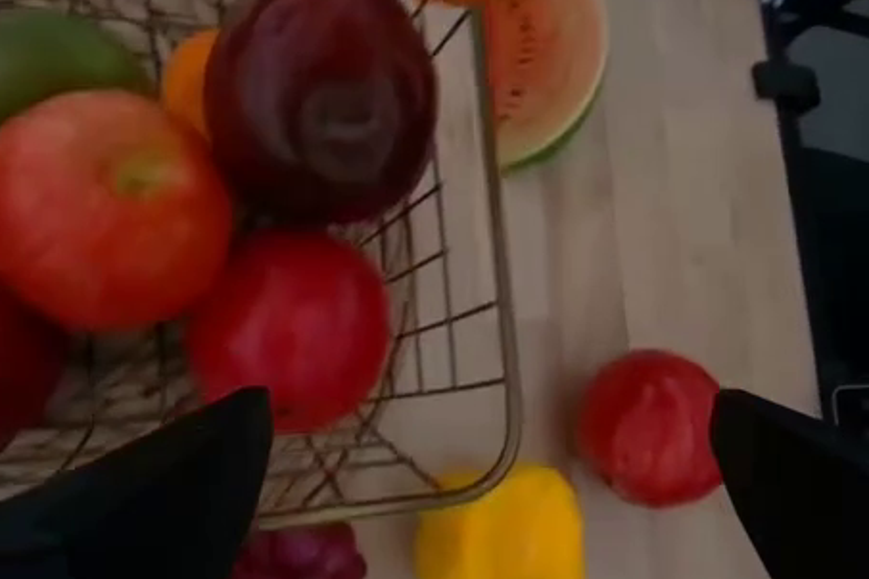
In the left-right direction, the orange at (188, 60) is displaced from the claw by four inches left.
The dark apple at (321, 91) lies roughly five inches from the fingertips.
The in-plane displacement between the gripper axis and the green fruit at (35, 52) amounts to six inches left and three inches up.
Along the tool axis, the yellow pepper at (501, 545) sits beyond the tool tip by four inches.
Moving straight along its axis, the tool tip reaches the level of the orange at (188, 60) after six inches.
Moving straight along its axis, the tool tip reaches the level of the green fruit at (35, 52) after five inches.
